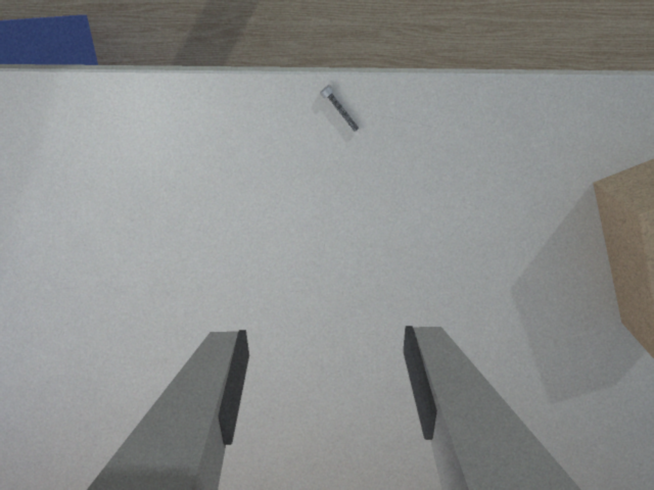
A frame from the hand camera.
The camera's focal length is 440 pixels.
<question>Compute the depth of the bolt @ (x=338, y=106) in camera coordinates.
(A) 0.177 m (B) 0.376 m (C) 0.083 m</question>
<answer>B</answer>
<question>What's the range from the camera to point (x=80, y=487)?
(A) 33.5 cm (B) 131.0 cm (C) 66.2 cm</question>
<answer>C</answer>
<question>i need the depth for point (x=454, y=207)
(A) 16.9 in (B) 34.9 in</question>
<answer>A</answer>
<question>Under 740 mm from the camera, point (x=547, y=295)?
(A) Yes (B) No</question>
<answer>A</answer>
